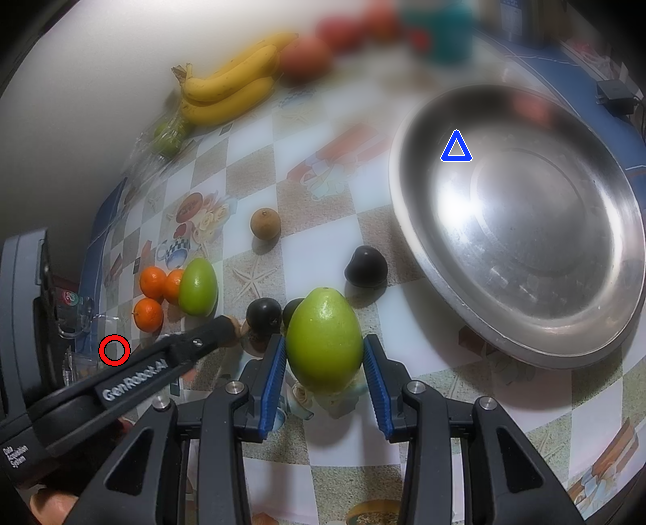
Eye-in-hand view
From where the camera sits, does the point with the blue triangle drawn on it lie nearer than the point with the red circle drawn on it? Yes.
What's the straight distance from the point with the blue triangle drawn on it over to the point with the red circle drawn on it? 51.8 centimeters.
